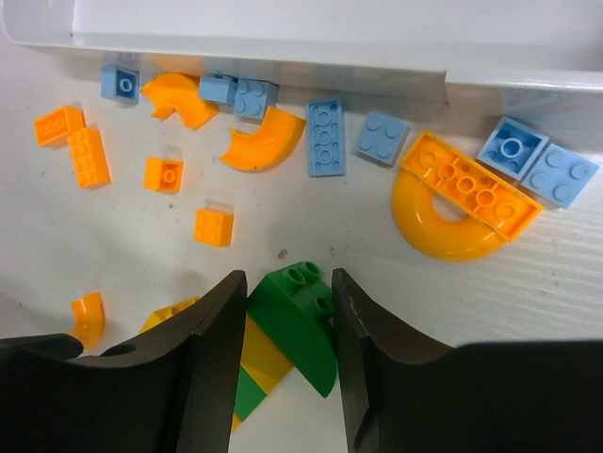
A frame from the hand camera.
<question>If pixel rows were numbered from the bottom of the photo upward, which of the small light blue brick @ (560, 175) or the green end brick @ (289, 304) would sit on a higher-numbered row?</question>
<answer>The small light blue brick</answer>
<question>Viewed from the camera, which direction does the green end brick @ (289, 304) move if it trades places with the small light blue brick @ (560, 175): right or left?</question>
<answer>Right</answer>
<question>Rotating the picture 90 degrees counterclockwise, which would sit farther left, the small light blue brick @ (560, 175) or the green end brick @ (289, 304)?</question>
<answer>The small light blue brick</answer>
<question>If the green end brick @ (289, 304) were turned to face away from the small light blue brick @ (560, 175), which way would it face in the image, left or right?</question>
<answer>Left</answer>
